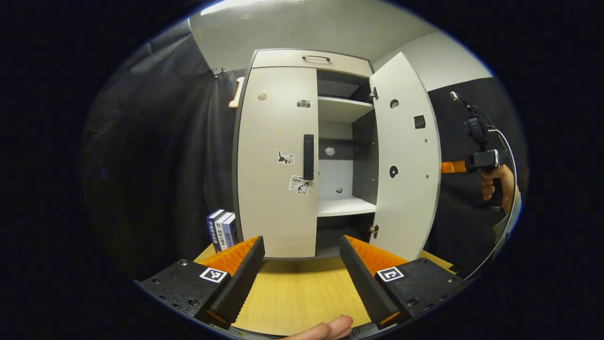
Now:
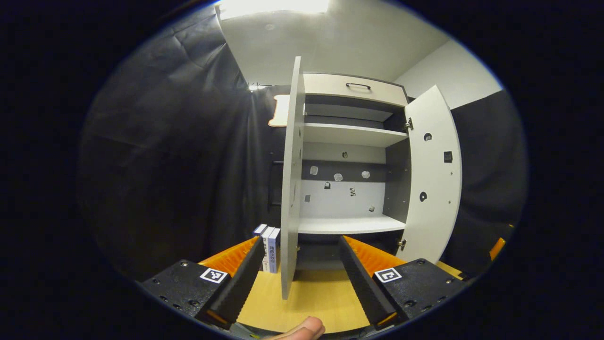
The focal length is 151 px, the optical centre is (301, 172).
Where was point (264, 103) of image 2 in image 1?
[227, 86]
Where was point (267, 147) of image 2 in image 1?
[227, 128]
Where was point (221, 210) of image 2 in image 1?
[181, 197]
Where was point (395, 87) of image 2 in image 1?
[359, 60]
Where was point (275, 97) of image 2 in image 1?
[238, 79]
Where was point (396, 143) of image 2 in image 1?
[362, 117]
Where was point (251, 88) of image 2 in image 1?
[215, 73]
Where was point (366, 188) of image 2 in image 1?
[332, 167]
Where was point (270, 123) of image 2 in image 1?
[230, 104]
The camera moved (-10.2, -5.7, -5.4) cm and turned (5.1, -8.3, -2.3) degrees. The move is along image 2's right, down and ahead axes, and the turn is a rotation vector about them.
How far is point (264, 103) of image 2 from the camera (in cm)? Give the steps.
Same point in image 1: (227, 86)
Lens distortion: too large to triangulate
Depth ≈ 101.6 cm
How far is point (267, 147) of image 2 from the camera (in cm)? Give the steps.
Same point in image 1: (227, 128)
Lens distortion: too large to triangulate
Depth ≈ 98.6 cm
